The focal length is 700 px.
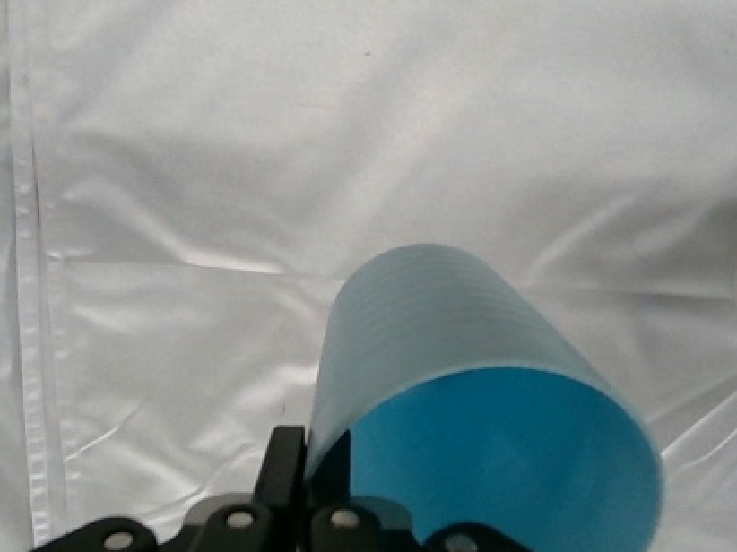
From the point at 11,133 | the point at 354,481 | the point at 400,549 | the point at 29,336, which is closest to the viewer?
the point at 400,549

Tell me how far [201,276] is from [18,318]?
10.7 centimetres

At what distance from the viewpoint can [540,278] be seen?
38.3 centimetres

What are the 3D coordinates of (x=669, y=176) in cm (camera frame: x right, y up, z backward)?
(15.6, 5.2, -35.9)

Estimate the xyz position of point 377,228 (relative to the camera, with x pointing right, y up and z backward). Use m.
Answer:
(0.005, 0.025, -0.367)

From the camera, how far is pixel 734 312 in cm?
39.7

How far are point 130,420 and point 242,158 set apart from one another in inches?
7.06

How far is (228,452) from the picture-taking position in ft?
1.411

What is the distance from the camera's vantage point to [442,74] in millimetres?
332

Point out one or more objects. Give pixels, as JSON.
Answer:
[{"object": "cup", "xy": [474, 377]}]

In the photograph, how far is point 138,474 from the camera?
0.436m

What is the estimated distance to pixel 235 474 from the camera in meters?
0.438

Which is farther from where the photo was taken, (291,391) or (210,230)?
(291,391)

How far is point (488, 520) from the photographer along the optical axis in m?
0.185

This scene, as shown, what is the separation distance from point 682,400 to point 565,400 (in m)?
0.267

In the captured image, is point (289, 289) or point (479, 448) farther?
point (289, 289)

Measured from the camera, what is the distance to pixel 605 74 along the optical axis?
1.097 ft

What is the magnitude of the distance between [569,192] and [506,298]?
20.5cm
